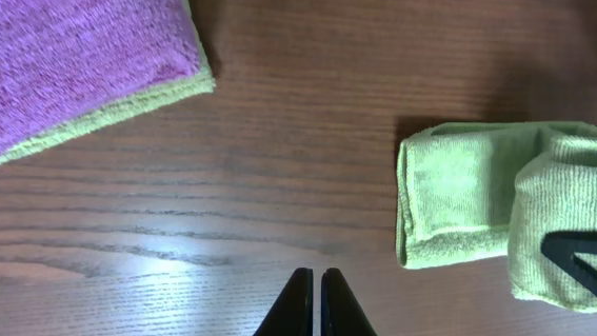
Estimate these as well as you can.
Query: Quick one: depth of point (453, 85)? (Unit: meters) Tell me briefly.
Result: Maybe 0.254 m.
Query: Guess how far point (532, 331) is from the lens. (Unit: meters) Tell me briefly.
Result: I'd estimate 0.309 m.
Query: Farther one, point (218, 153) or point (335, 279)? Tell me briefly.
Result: My answer is point (218, 153).
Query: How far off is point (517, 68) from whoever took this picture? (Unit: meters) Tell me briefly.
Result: Roughly 0.261 m.
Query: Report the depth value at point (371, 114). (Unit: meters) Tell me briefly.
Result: The depth is 0.247 m.
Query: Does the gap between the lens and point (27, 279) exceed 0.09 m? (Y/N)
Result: Y
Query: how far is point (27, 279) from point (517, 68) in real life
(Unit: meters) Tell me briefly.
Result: 0.380 m
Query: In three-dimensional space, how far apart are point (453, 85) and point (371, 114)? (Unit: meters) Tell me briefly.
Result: Around 0.070 m.
